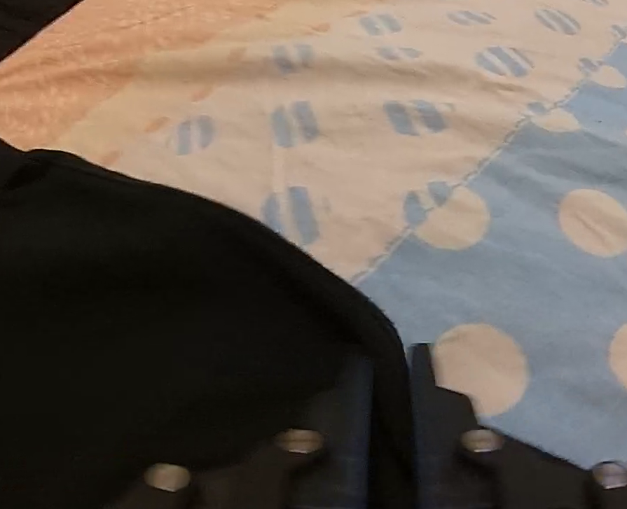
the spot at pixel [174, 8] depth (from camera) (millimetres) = 349
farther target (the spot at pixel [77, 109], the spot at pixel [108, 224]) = spot at pixel [77, 109]
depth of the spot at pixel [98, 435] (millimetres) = 131
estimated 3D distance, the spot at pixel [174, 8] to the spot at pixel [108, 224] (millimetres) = 279
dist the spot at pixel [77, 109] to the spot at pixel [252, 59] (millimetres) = 142
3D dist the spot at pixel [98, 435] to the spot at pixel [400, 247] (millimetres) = 132
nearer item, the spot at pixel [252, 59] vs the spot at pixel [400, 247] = spot at pixel [400, 247]
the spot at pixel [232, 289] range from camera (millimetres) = 154
